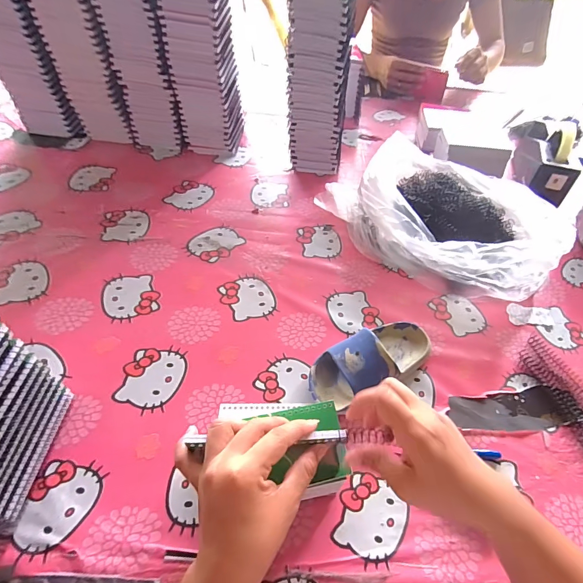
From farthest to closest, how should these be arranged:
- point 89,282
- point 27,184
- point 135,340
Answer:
point 27,184 > point 89,282 > point 135,340

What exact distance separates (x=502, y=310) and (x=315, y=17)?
0.542 meters

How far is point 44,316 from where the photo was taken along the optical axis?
547 mm

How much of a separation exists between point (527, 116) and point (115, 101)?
1009 mm

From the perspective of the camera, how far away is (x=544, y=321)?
1.709 feet

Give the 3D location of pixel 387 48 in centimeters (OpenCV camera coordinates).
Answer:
(33.1, -80.0, 125.6)

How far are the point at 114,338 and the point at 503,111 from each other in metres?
1.116

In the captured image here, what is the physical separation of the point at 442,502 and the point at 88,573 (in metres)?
0.324

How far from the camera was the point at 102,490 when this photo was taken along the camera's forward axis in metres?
0.394

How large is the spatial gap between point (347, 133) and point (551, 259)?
564 millimetres

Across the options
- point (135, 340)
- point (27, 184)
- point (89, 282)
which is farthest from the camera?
point (27, 184)

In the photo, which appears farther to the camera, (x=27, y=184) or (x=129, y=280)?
(x=27, y=184)

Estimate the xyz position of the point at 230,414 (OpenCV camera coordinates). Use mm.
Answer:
(-69, 149, 444)

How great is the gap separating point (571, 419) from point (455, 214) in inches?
13.63

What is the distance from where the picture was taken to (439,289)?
0.562 meters

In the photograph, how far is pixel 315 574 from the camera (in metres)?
0.330

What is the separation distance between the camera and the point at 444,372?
1.541ft

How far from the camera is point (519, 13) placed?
4.554 feet

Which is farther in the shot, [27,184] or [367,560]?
[27,184]

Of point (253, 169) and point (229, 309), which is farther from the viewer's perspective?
point (253, 169)

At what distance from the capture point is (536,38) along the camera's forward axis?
54.45 inches

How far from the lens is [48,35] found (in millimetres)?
716

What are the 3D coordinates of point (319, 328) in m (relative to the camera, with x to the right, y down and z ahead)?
(0.044, 0.056, 0.523)
